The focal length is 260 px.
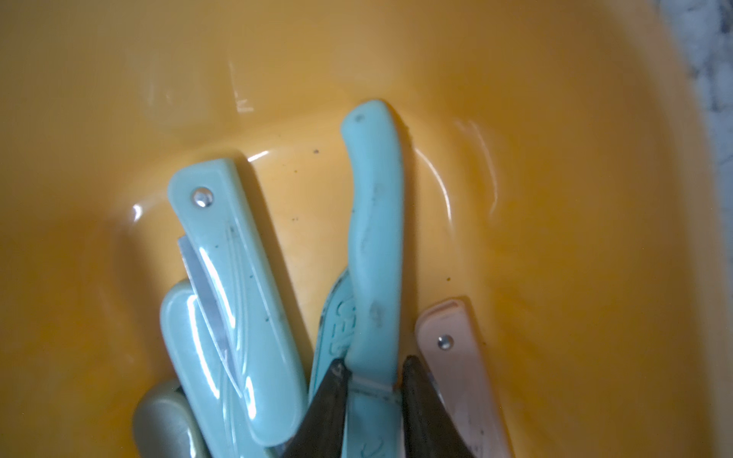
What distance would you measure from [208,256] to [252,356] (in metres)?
0.035

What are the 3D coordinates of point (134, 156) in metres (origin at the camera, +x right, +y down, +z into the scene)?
(-0.074, -0.021, 0.082)

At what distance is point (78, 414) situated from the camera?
8.3 centimetres

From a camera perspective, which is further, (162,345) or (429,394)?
(162,345)

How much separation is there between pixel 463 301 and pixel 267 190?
86 millimetres

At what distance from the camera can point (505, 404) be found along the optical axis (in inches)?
4.02

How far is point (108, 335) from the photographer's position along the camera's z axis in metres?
0.093

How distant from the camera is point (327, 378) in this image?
0.083m

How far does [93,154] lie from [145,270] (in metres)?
0.041

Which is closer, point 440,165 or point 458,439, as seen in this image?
point 458,439

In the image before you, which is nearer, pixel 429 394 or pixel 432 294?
pixel 429 394

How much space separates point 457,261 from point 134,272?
0.401ft

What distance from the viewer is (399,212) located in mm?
86

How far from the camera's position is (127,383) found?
0.095 meters

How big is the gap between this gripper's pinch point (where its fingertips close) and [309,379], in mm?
25

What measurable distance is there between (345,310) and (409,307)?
25mm

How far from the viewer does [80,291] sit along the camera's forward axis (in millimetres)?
88

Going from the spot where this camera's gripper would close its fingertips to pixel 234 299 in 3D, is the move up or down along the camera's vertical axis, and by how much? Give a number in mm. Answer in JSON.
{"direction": "up", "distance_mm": 28}

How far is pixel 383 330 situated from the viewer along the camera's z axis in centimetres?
8.5

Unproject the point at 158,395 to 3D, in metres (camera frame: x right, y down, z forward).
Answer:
(-0.076, 0.057, 0.093)

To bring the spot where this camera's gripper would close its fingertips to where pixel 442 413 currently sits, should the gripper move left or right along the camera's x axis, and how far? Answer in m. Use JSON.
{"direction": "right", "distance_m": 0.019}

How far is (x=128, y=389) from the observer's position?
95mm

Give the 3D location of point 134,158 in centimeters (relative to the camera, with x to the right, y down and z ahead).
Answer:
(-7.5, -2.1, 8.2)

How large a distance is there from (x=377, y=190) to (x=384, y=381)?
5.9 cm

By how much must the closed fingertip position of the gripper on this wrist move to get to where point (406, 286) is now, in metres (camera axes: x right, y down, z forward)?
(0.014, -0.029, 0.005)
